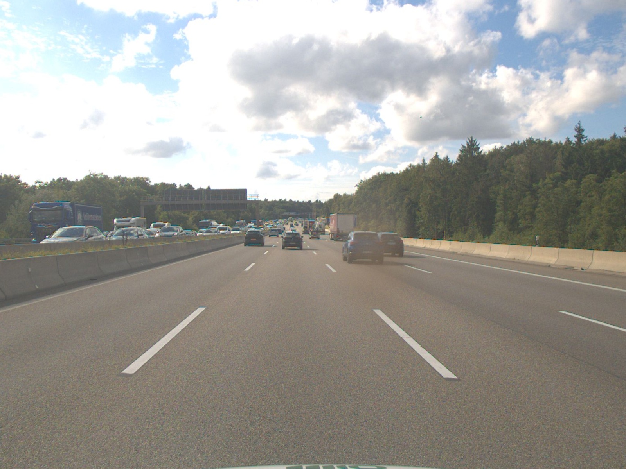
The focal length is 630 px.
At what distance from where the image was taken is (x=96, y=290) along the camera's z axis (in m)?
15.8

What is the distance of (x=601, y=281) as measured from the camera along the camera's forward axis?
67.7ft

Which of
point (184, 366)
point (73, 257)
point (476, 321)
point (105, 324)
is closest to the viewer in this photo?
point (184, 366)

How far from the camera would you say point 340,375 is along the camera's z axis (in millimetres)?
6777

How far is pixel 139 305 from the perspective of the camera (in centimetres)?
1287

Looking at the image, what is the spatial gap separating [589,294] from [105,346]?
12470 mm

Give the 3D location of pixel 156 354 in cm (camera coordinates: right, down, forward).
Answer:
(-195, 143, 783)

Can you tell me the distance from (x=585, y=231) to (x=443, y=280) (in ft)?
212

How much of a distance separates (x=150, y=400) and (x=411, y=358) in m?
3.34

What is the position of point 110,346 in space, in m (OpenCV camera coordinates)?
(-2.68, 1.42, 8.33)

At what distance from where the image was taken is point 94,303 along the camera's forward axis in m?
13.1

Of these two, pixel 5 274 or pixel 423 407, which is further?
pixel 5 274

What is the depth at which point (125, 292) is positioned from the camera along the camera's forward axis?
1551cm

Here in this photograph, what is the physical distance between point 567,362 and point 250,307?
22.4 feet

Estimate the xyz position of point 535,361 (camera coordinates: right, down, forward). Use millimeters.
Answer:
(2670, 1457, 7644)

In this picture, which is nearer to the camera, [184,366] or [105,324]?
[184,366]

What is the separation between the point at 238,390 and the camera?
6163 millimetres

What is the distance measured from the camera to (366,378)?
6689mm

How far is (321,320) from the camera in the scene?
1099 centimetres

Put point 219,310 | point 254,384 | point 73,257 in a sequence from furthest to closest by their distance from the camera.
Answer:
point 73,257 → point 219,310 → point 254,384

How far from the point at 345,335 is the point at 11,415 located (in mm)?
5173

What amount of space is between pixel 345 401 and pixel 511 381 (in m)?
1.96
